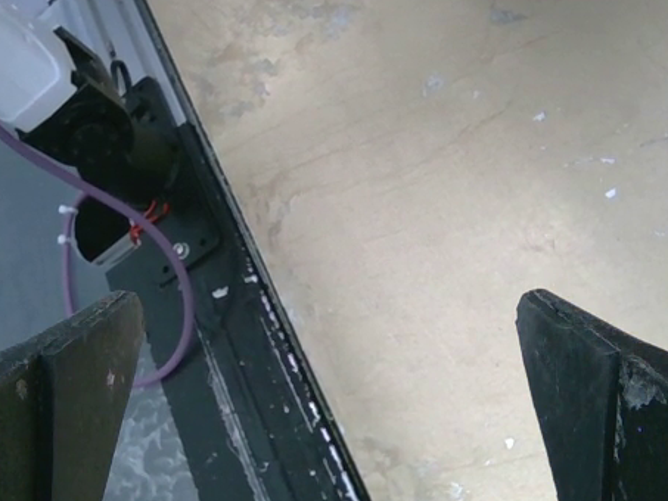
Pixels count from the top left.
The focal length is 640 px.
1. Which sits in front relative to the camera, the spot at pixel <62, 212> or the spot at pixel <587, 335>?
The spot at pixel <587, 335>
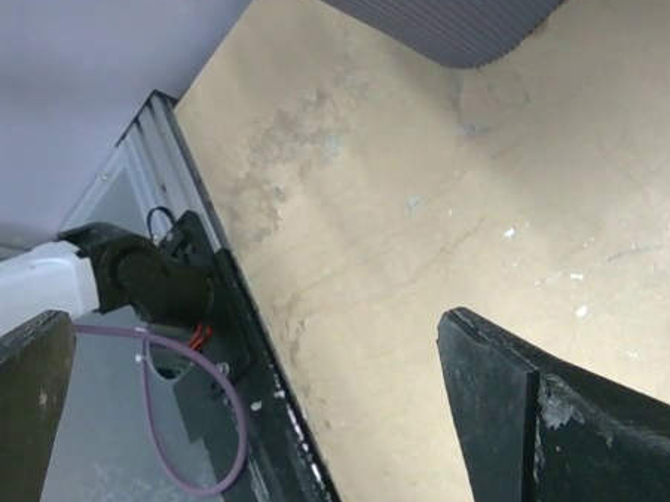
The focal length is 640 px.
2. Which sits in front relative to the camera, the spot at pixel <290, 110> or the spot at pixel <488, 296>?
The spot at pixel <488, 296>
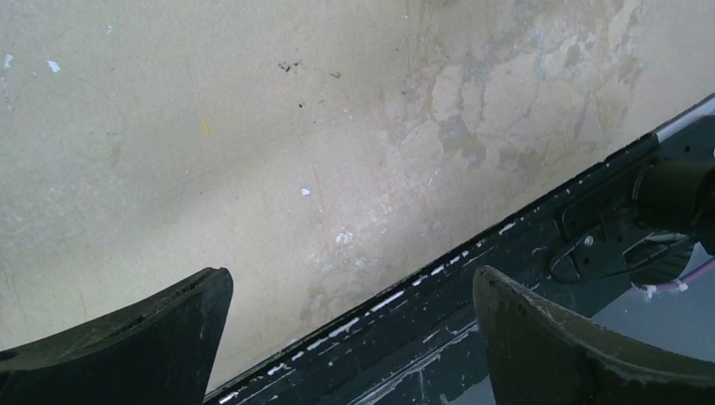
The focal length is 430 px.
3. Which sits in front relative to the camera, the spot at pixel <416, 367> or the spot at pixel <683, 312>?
The spot at pixel <416, 367>
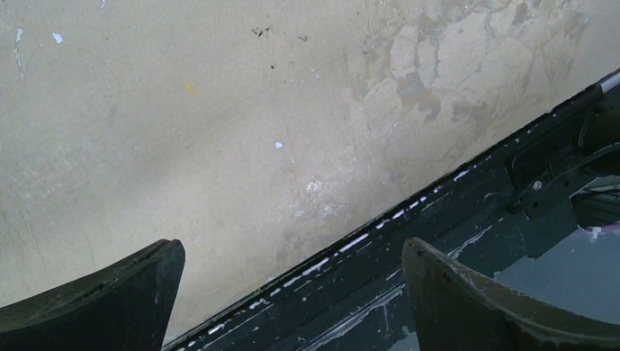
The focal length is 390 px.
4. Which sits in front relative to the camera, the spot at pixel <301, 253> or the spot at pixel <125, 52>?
The spot at pixel <125, 52>
